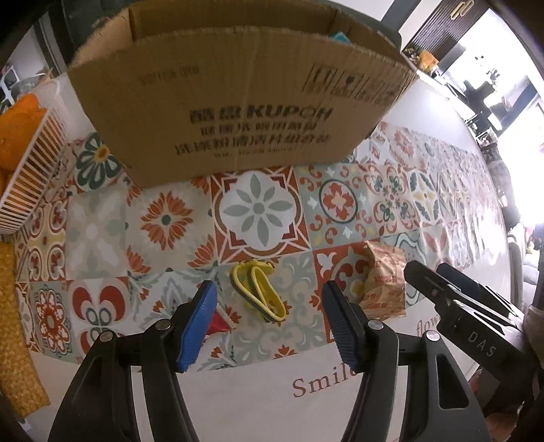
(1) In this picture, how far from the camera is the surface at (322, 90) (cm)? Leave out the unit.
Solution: 11.2
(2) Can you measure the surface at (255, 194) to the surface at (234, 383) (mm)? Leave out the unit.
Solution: 192
